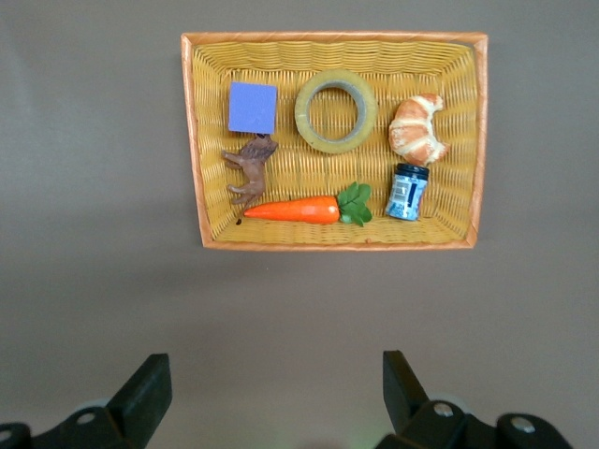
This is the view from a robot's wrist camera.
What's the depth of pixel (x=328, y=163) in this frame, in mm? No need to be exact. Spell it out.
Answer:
Five hundred forty-eight millimetres.
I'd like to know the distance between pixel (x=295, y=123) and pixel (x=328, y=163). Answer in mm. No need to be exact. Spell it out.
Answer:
Seventy-eight millimetres.
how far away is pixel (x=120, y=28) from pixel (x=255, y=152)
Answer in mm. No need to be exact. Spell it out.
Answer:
Two hundred fifty-nine millimetres.
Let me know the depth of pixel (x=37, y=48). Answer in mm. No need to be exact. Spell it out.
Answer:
Five hundred eleven millimetres.
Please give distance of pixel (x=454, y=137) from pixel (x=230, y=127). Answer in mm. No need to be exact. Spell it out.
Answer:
Three hundred seventeen millimetres.
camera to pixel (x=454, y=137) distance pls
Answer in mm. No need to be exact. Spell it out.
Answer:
Five hundred twenty-one millimetres.
